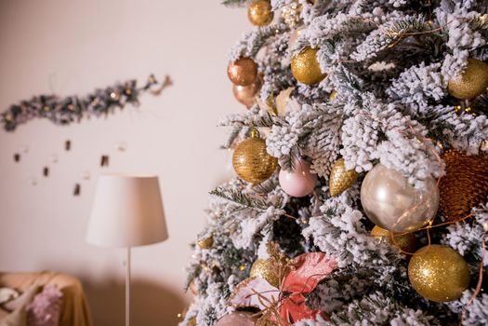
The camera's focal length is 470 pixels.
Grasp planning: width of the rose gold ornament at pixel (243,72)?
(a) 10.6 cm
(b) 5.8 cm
b
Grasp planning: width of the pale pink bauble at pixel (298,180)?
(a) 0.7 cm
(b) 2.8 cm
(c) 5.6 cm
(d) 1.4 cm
c
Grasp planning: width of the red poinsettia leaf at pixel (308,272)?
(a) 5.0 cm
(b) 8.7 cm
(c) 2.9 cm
a
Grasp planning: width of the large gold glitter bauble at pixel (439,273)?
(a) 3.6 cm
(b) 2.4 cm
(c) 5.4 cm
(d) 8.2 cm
d
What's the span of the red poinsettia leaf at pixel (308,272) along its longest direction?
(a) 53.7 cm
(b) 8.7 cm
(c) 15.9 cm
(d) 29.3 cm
b
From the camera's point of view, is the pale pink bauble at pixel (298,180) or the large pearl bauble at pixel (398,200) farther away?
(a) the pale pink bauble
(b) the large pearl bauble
a
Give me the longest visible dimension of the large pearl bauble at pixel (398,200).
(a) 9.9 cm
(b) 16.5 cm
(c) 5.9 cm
a
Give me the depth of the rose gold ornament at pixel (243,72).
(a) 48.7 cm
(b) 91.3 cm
b
